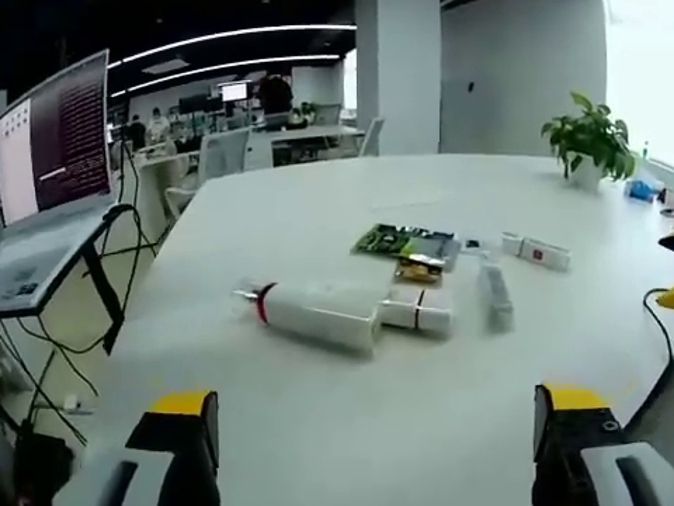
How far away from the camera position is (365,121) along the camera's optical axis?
3061 mm

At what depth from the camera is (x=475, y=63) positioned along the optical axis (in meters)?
2.821

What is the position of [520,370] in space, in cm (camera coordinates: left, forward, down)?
(-17.2, 22.8, 11.4)

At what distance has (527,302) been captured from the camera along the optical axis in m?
0.312

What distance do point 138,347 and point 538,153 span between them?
323.2 centimetres

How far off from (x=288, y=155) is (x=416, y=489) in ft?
11.030

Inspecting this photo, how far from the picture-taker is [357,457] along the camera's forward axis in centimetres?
18.3

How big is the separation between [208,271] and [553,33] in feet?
10.869

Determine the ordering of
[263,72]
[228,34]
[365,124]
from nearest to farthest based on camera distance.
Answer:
[365,124]
[228,34]
[263,72]

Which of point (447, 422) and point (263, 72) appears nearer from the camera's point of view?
point (447, 422)

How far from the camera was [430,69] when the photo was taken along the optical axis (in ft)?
8.675

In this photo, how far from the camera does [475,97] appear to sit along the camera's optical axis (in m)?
2.988

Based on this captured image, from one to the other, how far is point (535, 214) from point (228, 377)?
2.216 feet

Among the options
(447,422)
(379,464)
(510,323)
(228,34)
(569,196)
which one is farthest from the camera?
(228,34)

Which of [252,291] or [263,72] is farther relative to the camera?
[263,72]

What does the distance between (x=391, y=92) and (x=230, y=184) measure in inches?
95.18

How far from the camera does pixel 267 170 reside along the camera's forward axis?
106.7 cm

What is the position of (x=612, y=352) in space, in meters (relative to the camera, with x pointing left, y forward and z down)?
(-0.303, 0.209, 0.114)

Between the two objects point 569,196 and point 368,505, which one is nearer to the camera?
point 368,505

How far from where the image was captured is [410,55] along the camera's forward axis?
2.536 metres

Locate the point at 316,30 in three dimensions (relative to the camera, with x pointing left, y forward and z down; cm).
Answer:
(54.6, 446.6, -418.9)

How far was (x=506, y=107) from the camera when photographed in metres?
2.577

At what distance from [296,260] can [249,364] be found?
20.6 centimetres
